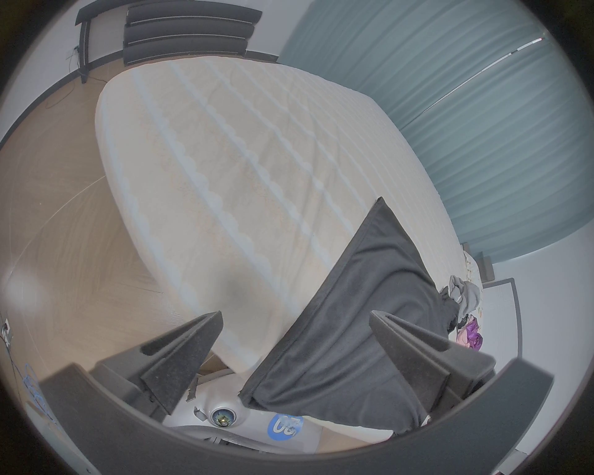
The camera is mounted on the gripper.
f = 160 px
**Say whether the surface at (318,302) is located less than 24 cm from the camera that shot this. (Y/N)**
Y

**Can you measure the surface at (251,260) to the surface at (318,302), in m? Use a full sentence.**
The surface at (251,260) and the surface at (318,302) sit about 0.093 m from each other.

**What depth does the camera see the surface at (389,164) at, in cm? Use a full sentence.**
In this image, the depth of the surface at (389,164) is roughly 47.0 cm.

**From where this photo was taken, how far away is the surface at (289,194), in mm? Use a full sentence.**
Measured from the camera, the surface at (289,194) is 212 mm away.

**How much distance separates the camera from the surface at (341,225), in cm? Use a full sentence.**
The surface at (341,225) is at a depth of 24.7 cm.

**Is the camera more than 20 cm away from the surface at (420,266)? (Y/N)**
Y

